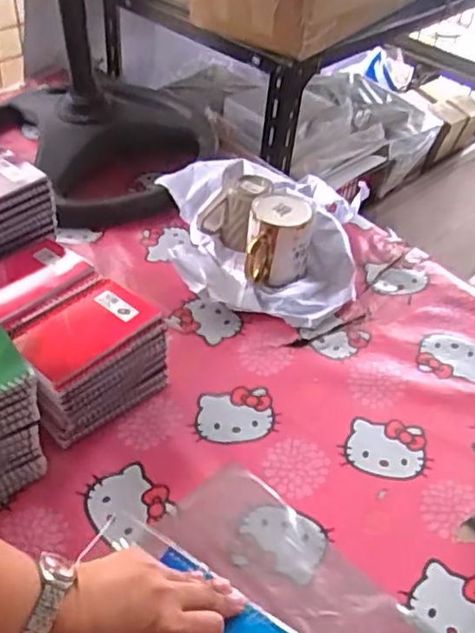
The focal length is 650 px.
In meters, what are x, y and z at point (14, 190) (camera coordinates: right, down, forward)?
(-0.247, -0.140, 0.717)

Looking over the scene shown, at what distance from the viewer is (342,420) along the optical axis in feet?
2.25

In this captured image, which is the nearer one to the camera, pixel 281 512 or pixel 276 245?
pixel 281 512

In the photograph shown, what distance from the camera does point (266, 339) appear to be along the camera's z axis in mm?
765

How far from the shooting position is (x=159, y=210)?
0.93 metres

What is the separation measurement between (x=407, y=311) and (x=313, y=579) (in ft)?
1.22

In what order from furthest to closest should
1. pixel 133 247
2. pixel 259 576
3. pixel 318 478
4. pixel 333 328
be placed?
1. pixel 133 247
2. pixel 333 328
3. pixel 318 478
4. pixel 259 576

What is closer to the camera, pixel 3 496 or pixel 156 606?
pixel 156 606

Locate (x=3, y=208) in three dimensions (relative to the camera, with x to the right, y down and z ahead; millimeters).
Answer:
(-257, -119, 713)

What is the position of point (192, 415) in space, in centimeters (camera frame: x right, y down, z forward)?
(-4.7, 10.4, 68.4)

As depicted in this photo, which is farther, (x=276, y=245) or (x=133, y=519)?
(x=276, y=245)

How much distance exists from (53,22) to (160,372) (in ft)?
2.49

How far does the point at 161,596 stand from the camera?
428mm

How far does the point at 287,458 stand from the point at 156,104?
0.68 meters

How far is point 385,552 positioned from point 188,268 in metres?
0.39

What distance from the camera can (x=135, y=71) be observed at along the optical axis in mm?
1307

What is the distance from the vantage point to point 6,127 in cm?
105.5

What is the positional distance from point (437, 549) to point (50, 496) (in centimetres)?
35.6

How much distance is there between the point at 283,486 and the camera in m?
0.63

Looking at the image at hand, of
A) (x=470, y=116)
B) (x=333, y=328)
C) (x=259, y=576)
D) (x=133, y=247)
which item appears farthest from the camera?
(x=470, y=116)

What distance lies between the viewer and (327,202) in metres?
0.90

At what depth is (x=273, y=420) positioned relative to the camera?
0.69 m

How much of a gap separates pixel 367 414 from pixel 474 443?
0.11 metres
